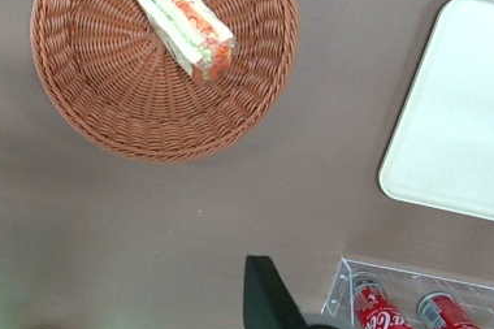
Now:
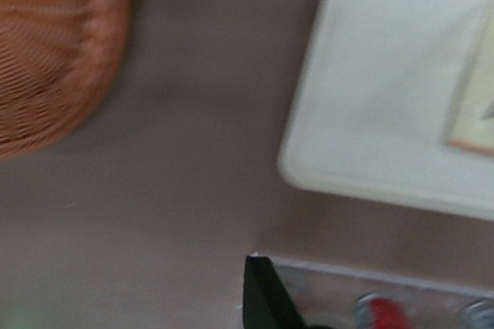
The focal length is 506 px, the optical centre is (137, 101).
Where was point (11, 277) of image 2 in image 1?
[130, 277]
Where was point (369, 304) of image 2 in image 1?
[434, 301]
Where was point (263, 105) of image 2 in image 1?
[366, 133]
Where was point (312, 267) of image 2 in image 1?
[389, 268]
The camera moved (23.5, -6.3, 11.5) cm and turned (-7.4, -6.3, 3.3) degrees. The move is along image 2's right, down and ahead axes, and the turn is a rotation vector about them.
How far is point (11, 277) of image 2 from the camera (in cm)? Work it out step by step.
Same point in image 1: (130, 277)
Lens distortion: small
Corrected for the turn = (130, 277) rotated by (7.4, 6.3, -3.3) degrees = (193, 206)
Shift in x = 193 - 11 = 182 px
Pixels from centre = 193 - 137 = 56 px
Depth = (focal length * move right - pixels from centre * move ahead) / shift = (506 * 23.5 - 56 * 11.5) / 182 = (11891 - 644) / 182 = 11247 / 182 = 61.8 cm
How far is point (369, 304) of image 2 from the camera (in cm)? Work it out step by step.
Same point in image 1: (434, 301)
Lens distortion: small
Corrected for the turn = (434, 301) rotated by (7.4, 6.3, -3.3) degrees = (510, 221)
Shift in x = 510 - 369 = 141 px
Pixels from centre = 510 - 137 = 373 px
Depth = (focal length * move right - pixels from centre * move ahead) / shift = (506 * 23.5 - 373 * 11.5) / 141 = (11891 - 4289.5) / 141 = 7601.5 / 141 = 53.9 cm
